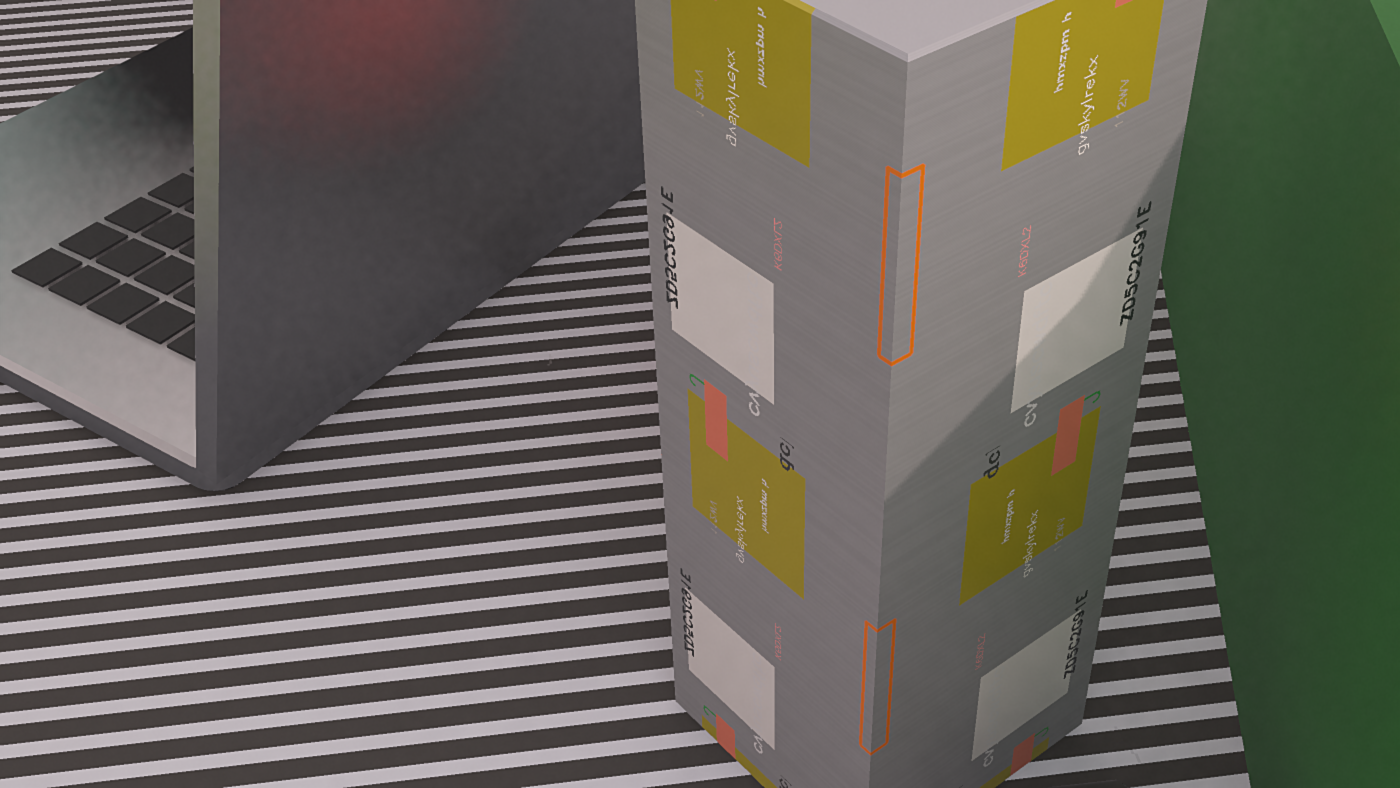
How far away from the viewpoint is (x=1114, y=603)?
427 millimetres

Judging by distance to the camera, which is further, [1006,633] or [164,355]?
[164,355]

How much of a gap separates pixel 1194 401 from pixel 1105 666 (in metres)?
0.100

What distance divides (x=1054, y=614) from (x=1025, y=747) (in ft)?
0.137

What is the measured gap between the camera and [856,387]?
11.18 inches

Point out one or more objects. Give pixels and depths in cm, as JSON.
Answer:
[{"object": "laptop", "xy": [299, 208], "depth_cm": 41.4}]

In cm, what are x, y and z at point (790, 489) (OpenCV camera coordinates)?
(1.7, 1.8, 31.7)

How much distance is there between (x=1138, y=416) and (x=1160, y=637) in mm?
89

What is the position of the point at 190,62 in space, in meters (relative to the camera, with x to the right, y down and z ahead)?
(-0.203, -0.132, 0.657)

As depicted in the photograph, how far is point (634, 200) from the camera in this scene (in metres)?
0.588

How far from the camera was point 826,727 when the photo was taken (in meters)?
0.346

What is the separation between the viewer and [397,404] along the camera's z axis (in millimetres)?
501

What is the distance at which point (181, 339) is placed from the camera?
1.667 ft

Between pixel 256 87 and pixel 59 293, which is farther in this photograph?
pixel 59 293

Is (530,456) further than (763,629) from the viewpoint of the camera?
Yes

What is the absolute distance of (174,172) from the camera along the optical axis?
59.0 cm

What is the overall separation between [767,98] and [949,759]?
162mm

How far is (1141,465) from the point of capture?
0.469 metres
